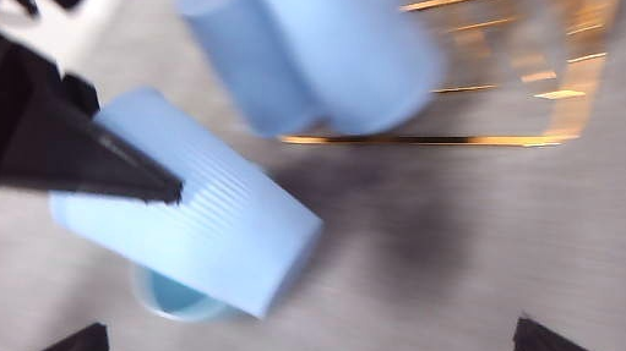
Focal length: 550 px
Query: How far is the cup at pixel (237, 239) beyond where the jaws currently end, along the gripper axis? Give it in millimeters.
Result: 114 millimeters
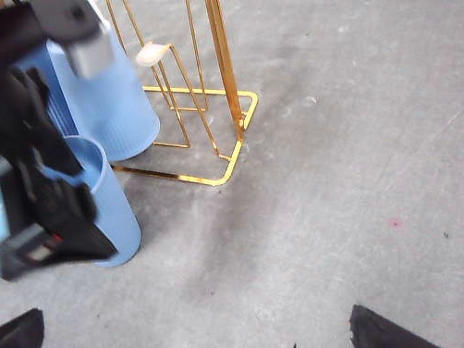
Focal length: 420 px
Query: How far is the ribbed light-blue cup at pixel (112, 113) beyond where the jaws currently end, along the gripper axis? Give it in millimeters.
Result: 279 millimeters
